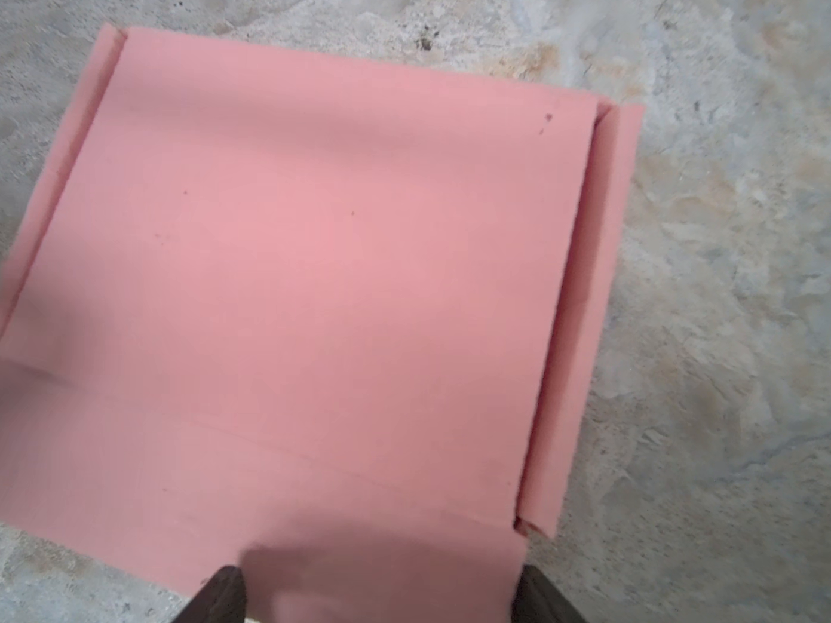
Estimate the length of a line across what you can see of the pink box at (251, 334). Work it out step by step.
True size: about 15.8 cm
Edge pixels: (0, 279), (583, 408)
Size in the image = sqrt((583 - 0)^2 + (408 - 279)^2) = 597 px
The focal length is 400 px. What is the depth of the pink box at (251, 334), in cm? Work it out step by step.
Depth = focal length * true size / size in the image = 400 * 15.8 / 597 = 10.6 cm
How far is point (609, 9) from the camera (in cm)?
15.4
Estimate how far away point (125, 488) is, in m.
0.100
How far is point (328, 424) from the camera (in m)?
0.096
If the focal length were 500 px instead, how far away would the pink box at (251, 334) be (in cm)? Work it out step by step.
Depth = focal length * true size / size in the image = 500 * 15.8 / 597 = 13.2 cm
